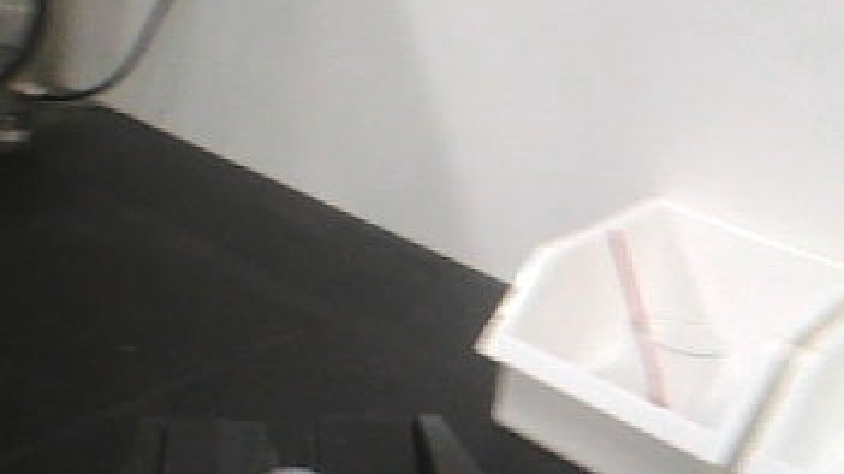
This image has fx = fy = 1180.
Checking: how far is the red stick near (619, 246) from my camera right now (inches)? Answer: 31.5
